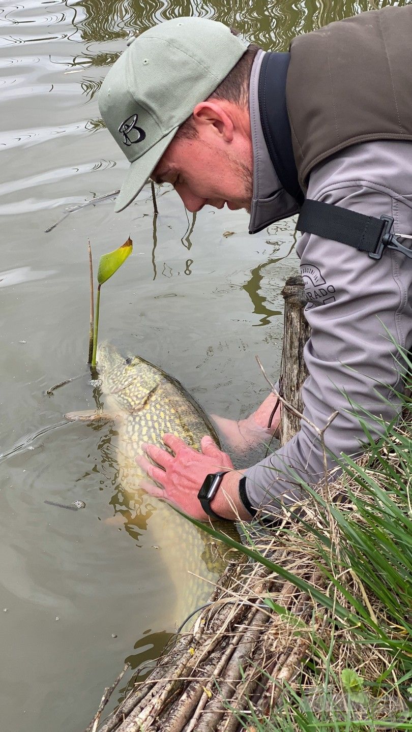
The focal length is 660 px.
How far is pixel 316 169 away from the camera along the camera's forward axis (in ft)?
7.70

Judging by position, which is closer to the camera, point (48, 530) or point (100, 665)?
point (100, 665)

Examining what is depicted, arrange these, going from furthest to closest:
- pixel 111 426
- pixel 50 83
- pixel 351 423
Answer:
1. pixel 50 83
2. pixel 111 426
3. pixel 351 423

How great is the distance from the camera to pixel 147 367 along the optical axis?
401cm

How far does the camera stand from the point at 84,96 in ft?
24.5

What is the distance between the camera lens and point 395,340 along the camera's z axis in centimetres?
222

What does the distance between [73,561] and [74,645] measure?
1.50ft

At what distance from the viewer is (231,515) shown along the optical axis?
272cm

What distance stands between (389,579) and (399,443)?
0.67m

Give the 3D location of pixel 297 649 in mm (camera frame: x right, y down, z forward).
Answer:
(242, 752, 1745)

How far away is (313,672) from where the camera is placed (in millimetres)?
1725

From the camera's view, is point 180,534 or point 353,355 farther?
point 180,534

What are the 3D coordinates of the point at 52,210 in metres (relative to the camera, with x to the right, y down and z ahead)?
(-1.36, -1.39, 5.85)

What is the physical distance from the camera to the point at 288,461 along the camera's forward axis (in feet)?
8.16

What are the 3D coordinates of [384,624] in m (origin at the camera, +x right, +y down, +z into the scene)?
(0.46, 0.67, 1.71)

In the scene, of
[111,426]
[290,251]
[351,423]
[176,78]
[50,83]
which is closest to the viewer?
[351,423]

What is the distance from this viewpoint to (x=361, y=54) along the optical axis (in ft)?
7.54

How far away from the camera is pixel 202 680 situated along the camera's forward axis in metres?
1.80

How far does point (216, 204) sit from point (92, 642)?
2.04 m

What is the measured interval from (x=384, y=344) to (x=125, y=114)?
1.50 m

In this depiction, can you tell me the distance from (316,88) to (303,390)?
1.08 metres

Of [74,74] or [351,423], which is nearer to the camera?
[351,423]

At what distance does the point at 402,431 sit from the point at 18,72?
24.3 feet
